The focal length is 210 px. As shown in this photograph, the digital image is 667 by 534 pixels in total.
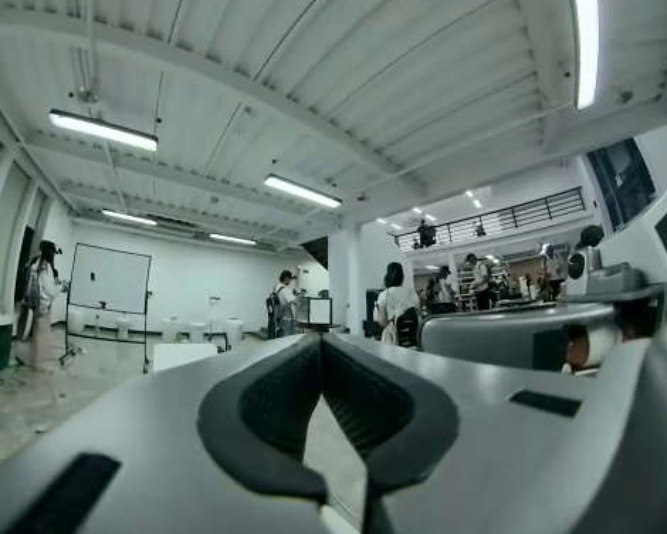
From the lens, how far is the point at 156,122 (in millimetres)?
1545

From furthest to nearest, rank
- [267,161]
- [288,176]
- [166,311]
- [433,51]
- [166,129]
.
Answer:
[166,311], [288,176], [267,161], [166,129], [433,51]

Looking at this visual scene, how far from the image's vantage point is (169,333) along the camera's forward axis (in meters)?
4.434

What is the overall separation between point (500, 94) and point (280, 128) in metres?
2.287

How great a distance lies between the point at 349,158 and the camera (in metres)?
2.529

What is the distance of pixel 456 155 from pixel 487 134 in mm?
619

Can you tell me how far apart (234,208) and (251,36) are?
351.1cm

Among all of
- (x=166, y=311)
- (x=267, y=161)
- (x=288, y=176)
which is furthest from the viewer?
(x=166, y=311)

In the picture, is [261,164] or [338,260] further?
[338,260]

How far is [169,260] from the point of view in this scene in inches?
177.36

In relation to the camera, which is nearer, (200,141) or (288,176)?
(200,141)

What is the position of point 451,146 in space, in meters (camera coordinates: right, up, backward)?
(1.494, 1.419, -2.203)

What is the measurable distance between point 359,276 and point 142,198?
4791mm

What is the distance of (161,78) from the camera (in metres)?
1.062

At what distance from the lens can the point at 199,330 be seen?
486.4 centimetres

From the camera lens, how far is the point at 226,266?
5320 mm

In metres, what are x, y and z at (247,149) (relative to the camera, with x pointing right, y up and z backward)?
(-1.050, 1.413, -2.233)

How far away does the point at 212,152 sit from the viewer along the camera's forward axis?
7.294 ft

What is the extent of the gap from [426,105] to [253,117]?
68.43 inches

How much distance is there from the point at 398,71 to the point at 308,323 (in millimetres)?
3740

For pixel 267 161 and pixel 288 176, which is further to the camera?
pixel 288 176

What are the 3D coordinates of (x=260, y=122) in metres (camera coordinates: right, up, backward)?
(-0.746, 1.465, -1.804)

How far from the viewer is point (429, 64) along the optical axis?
1.180 m
